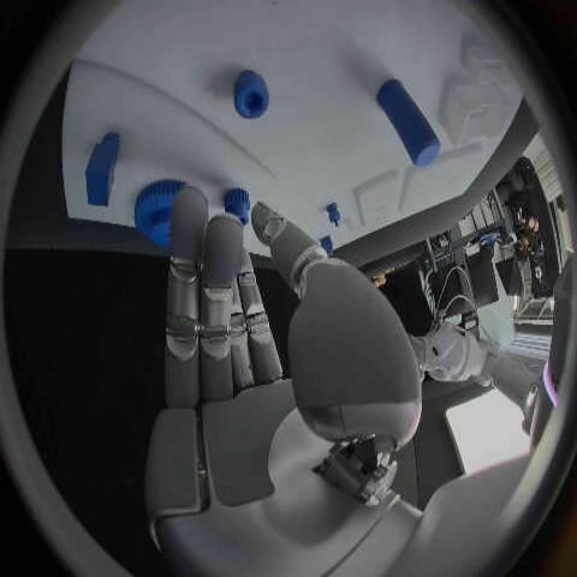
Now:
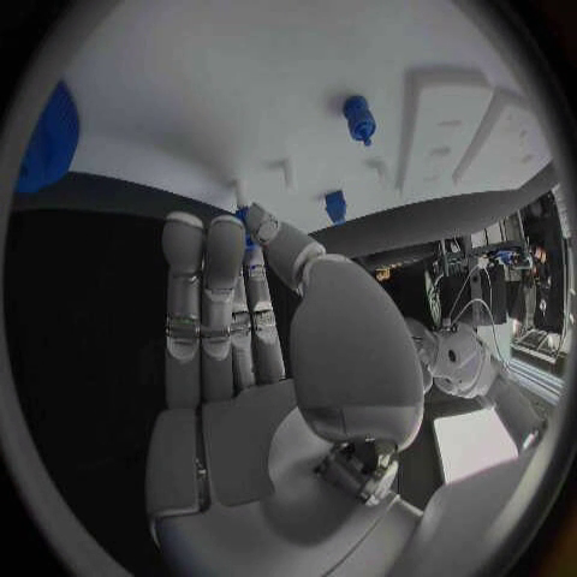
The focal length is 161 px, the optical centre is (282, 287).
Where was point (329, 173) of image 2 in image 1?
[321, 230]
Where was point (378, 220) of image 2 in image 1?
[358, 242]
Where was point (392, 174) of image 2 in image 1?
[358, 221]
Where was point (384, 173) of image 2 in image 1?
[352, 223]
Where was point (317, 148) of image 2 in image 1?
[314, 222]
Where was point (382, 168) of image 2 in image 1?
[351, 221]
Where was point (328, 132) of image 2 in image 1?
[319, 216]
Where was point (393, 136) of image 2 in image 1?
[353, 208]
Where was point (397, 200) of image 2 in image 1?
[366, 230]
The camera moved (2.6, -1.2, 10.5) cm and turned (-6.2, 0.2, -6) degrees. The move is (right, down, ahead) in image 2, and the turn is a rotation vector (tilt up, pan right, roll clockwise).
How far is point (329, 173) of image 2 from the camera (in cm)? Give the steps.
Same point in image 1: (321, 230)
Lens distortion: too large to triangulate
Estimated depth ≈ 11.4 cm
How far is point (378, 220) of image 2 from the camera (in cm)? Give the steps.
Same point in image 1: (358, 242)
Lens distortion: too large to triangulate
Estimated depth ≈ 23.6 cm
